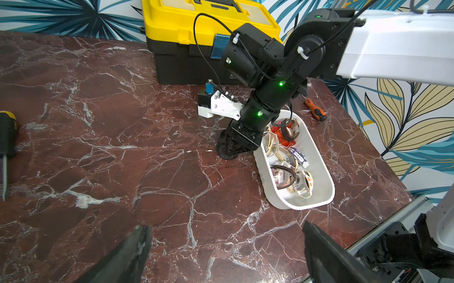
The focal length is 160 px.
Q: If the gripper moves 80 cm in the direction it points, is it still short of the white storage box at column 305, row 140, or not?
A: Nope
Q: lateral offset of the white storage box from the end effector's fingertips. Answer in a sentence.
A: To be in line with the white storage box, the fingertips should slide 22.0 cm to the right.
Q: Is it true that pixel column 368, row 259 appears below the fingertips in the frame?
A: Yep.
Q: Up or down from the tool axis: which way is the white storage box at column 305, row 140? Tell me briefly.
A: The gripper should go down.
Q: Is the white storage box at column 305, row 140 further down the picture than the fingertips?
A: Nope.
